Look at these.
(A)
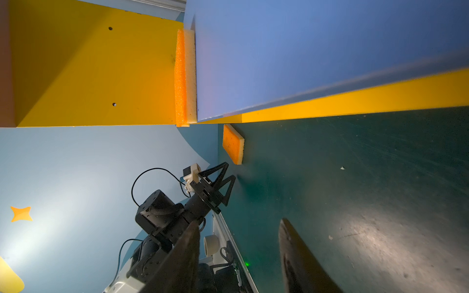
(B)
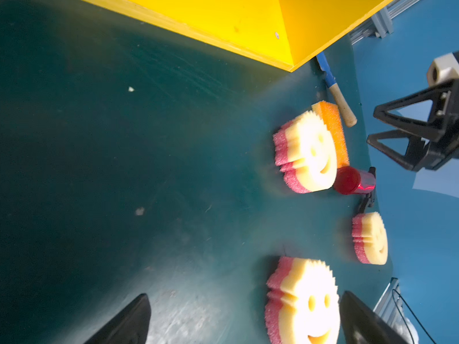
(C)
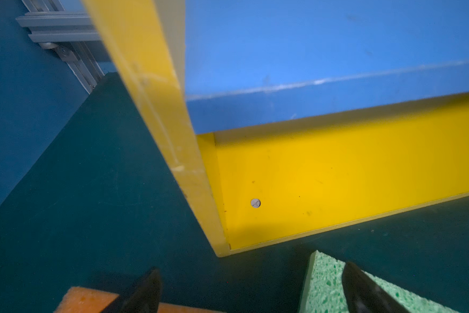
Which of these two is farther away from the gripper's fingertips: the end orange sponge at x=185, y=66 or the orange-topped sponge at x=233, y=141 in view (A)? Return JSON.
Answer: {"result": "orange-topped sponge"}
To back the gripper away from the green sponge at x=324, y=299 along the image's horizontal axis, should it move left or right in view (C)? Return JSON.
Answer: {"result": "left"}
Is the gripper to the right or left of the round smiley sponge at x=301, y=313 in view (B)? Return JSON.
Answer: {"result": "left"}
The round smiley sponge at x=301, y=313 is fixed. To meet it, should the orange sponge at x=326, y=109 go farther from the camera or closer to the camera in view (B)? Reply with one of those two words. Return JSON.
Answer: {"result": "closer"}
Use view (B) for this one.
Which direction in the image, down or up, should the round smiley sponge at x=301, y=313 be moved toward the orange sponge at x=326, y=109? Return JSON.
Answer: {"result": "up"}
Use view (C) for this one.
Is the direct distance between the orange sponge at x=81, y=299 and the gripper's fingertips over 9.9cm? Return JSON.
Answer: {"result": true}
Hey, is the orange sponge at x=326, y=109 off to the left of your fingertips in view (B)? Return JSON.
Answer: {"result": false}
